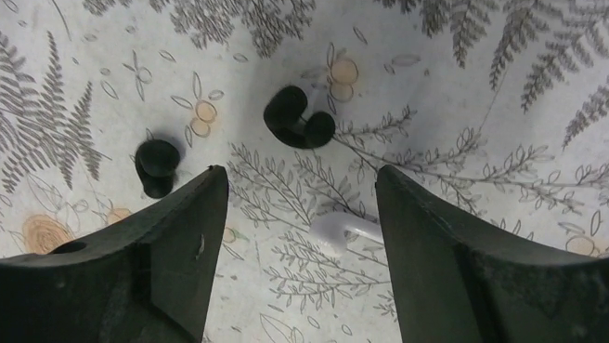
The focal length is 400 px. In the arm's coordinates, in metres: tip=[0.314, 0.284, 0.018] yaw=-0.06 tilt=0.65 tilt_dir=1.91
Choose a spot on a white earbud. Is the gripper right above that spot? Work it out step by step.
White earbud: at (336, 222)
Spot straight below the gripper: (311, 161)
Error right in the image ≈ 0.011 m
Error up in the image ≈ -0.026 m
Image right, in the arm's axes = (cos(yaw), sin(yaw)) = (cos(-0.06), sin(-0.06)) = (0.998, -0.060)
Image up, in the arm's axes = (-sin(yaw), cos(yaw)) = (0.060, 0.998)
Move = error right × image right + error up × image up = 0.011 × (0.998, -0.060) + (-0.026) × (0.060, 0.998) = (0.009, -0.027) m
Goal = tip + move = (0.314, 0.284) + (0.009, -0.027) = (0.323, 0.257) m
Distance to move = √(0.009² + (-0.027)²) = 0.028 m
Lined up (within 0.02 m)? 0.028 ≥ 0.02, so no
